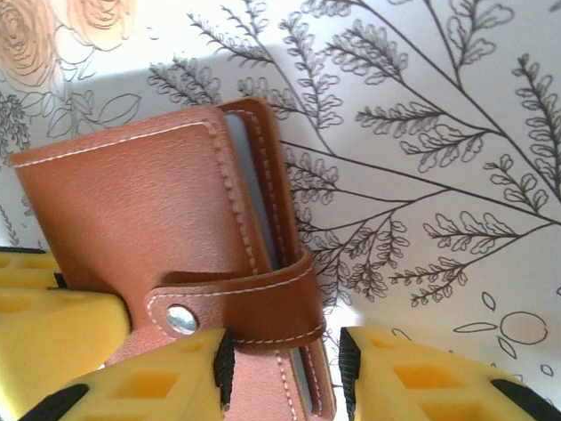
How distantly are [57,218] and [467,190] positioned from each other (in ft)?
0.353

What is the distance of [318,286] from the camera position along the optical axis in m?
0.098

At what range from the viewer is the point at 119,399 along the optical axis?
0.195ft

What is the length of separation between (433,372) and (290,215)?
1.81 inches

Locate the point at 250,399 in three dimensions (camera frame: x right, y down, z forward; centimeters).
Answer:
(-0.9, 5.6, 10.3)

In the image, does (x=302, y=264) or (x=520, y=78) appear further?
(x=302, y=264)

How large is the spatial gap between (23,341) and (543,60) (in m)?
0.126

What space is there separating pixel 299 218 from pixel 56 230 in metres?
0.071

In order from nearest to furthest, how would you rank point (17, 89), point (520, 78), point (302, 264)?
point (520, 78), point (302, 264), point (17, 89)

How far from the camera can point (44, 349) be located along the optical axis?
0.087 metres

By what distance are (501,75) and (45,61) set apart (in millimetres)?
132

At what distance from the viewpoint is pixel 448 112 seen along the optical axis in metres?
0.071

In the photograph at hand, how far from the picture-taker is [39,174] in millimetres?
94

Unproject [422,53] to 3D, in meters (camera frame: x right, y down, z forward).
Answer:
(0.029, -0.031, 0.069)

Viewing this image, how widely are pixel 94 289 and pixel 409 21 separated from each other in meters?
0.111

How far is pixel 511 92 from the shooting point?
6.5 cm

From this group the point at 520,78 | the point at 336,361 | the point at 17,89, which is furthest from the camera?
the point at 17,89

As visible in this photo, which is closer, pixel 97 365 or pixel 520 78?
pixel 520 78

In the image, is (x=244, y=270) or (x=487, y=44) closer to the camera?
(x=487, y=44)

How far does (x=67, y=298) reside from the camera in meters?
0.100

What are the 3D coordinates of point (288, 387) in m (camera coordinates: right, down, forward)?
(0.002, 0.049, 0.096)

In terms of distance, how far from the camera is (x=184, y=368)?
6.9 cm

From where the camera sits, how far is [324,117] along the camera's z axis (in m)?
0.082
